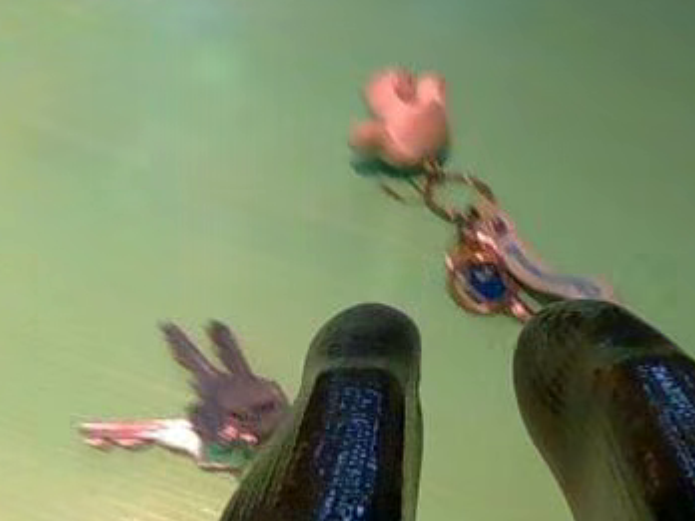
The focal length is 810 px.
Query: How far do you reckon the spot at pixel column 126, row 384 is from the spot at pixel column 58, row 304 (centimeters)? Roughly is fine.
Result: Approx. 4 cm.
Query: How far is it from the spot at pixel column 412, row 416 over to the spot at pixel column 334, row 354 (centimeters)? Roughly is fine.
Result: Approx. 1 cm.
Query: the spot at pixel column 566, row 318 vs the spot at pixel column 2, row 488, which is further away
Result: The spot at pixel column 2, row 488.
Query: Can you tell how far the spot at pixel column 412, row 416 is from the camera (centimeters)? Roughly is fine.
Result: Approx. 8 cm.
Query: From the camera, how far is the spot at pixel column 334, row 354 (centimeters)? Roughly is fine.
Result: Approx. 9 cm.
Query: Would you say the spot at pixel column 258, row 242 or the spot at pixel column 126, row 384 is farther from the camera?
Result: The spot at pixel column 258, row 242.
